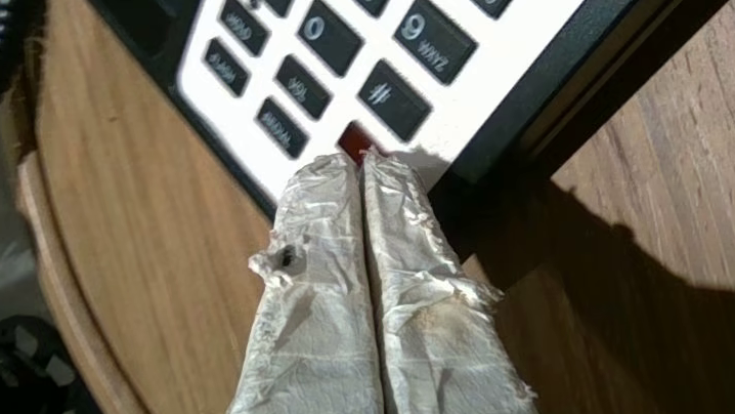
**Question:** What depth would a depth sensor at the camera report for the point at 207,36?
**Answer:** 0.166 m

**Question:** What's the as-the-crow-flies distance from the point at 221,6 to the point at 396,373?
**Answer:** 0.112 m

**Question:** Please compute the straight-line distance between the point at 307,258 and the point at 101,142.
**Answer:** 0.186 m

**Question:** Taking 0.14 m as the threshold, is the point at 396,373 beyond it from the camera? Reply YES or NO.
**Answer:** NO

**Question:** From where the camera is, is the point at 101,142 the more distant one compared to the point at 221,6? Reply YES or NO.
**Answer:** YES

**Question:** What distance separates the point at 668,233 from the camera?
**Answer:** 0.152 m

